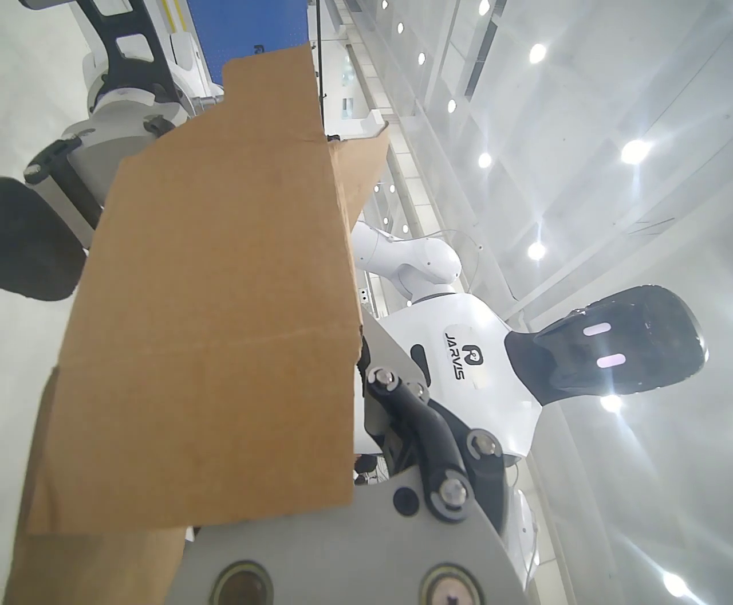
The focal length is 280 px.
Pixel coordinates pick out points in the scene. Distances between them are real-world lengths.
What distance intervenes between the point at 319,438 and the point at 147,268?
0.065 meters

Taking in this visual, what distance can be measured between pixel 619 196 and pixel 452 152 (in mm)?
2968

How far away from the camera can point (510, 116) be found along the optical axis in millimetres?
4034

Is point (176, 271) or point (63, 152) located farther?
point (63, 152)

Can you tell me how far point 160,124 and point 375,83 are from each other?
8.341 metres

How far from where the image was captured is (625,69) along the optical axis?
2636 mm

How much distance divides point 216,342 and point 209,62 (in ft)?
11.142

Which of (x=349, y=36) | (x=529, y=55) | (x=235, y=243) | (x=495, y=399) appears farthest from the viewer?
(x=349, y=36)

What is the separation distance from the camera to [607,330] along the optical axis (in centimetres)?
40.9

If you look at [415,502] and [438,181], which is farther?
[438,181]

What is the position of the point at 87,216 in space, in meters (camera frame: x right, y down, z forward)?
(-0.148, -0.051, 0.145)

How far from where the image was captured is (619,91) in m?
2.763

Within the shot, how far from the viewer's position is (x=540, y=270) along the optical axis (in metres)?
4.151

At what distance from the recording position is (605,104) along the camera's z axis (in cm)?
293.3

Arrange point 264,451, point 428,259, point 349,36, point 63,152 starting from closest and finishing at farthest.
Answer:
point 264,451
point 63,152
point 428,259
point 349,36

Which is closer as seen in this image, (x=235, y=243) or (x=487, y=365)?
(x=235, y=243)

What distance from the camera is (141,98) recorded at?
156mm

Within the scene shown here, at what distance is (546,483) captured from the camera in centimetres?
424.5

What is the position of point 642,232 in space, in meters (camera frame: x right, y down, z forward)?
(3.488, -0.896, 3.022)

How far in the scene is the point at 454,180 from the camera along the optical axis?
17.113ft

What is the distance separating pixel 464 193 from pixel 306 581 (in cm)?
596.5

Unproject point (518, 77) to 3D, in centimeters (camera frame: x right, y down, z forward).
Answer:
(246.9, -337.4, 375.9)

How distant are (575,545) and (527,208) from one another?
523.4 cm
